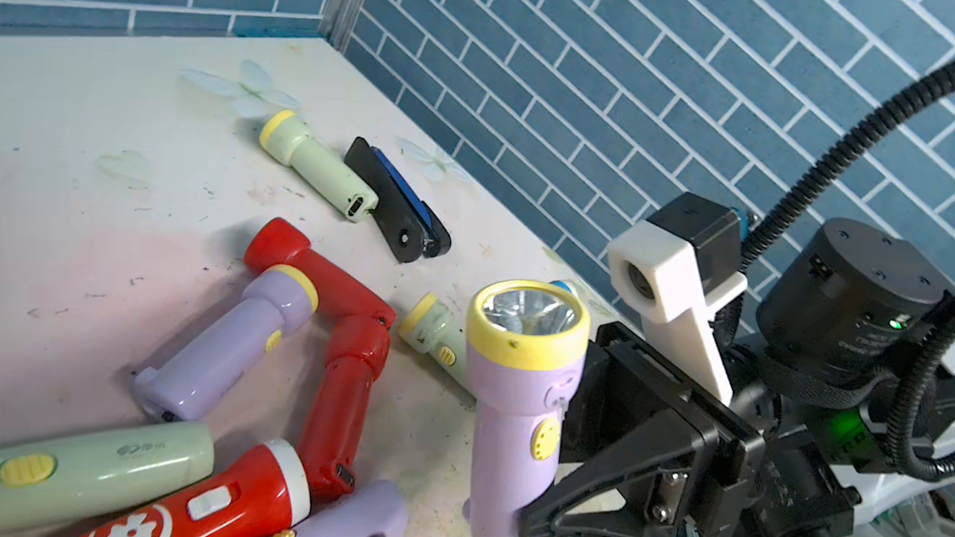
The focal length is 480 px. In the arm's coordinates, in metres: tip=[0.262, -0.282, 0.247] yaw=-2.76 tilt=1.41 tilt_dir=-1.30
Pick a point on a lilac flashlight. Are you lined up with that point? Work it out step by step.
Lilac flashlight: at (516, 391)
Spot straight below the gripper: below the image
Error right in the image ~ 0.026 m
Error up in the image ~ 0.069 m
Image right, in the arm's axes = (cos(yaw), sin(yaw)) = (cos(-2.76), sin(-2.76)) = (-0.928, -0.372)
Image up, in the arm's axes = (-sin(yaw), cos(yaw)) = (0.372, -0.928)
Move = error right * image right + error up * image up = 0.026 * (-0.928, -0.372) + 0.069 * (0.372, -0.928) = (0.002, -0.074) m
New position = tip + move = (0.262, -0.282) + (0.002, -0.074) = (0.264, -0.356) m
Length of the move = sqrt(0.002**2 + (-0.074)**2) = 0.074 m
Lined up (within 0.02 m)? 0.074 >= 0.02, so no
